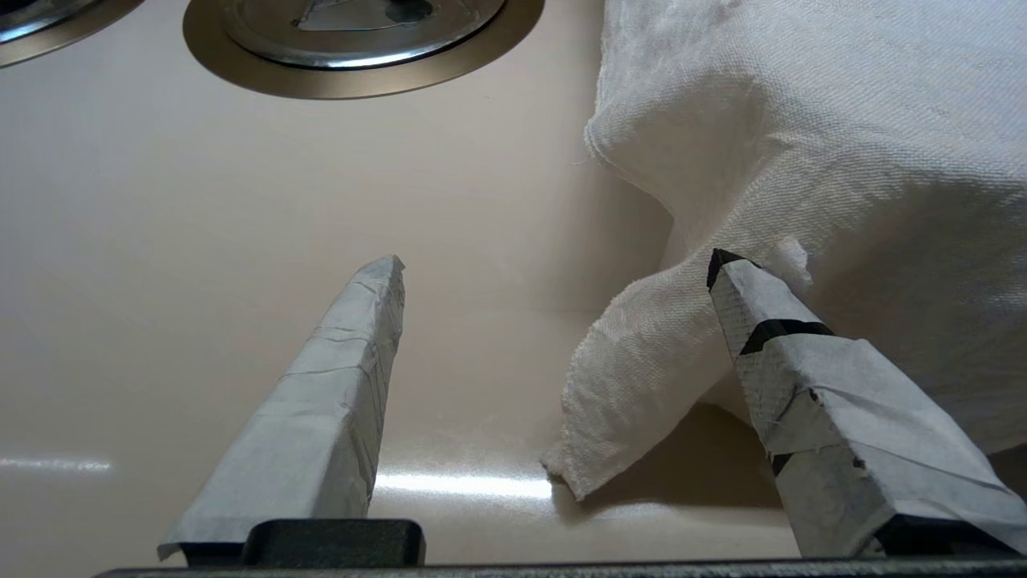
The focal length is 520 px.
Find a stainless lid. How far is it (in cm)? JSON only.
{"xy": [305, 33], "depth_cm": 35.1}
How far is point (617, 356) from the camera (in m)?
0.146
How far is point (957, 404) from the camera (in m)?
0.143
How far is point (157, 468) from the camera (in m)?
0.187
